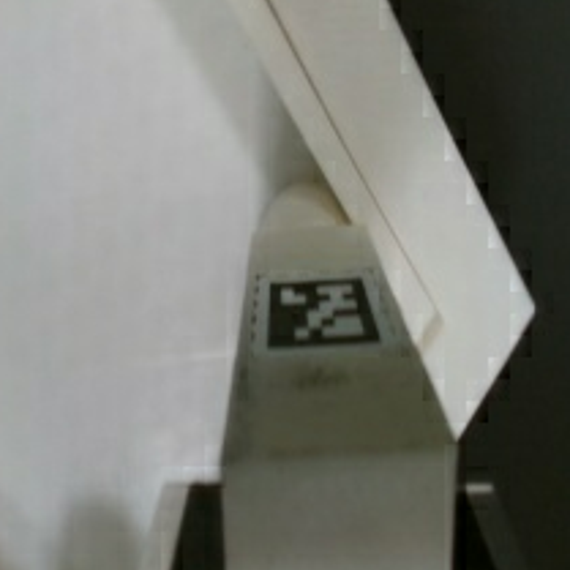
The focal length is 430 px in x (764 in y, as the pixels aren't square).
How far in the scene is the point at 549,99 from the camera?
13.9 centimetres

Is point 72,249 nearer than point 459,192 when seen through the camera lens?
No

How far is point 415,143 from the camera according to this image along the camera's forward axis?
110mm

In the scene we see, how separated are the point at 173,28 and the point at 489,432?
136 millimetres

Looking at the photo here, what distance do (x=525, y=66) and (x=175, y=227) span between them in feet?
0.38

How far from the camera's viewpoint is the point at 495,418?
0.16m

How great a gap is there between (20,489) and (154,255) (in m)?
0.07

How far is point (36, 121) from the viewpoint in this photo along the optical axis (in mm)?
129

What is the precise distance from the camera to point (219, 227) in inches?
5.44

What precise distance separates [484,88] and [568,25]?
0.03 metres

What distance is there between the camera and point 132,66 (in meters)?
0.13

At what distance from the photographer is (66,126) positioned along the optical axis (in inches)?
5.11

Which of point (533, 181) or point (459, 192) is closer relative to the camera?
point (459, 192)

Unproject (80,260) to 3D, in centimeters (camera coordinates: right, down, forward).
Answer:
(-6.4, -0.4, 13.8)

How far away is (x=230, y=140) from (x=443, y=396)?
77 mm

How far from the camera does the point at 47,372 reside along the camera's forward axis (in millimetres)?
144

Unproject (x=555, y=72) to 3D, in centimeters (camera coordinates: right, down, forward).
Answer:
(8.7, -3.9, 13.7)

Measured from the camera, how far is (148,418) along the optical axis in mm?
149

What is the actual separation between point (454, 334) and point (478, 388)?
13 mm

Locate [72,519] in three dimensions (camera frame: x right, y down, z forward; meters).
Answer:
(-0.075, 0.047, 0.155)
